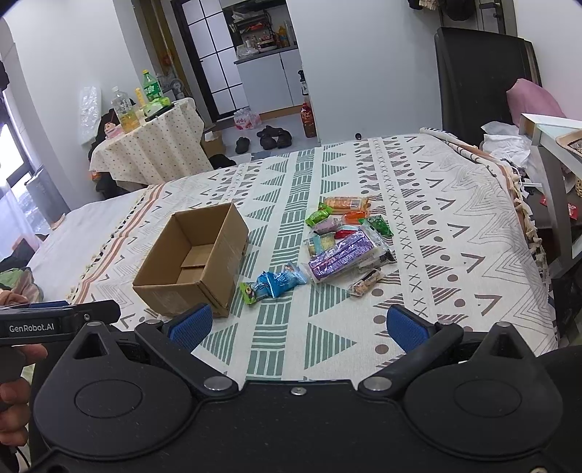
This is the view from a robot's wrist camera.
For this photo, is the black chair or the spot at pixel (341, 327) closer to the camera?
That's the spot at pixel (341, 327).

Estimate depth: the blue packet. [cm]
The camera is 43.0cm from the blue packet.

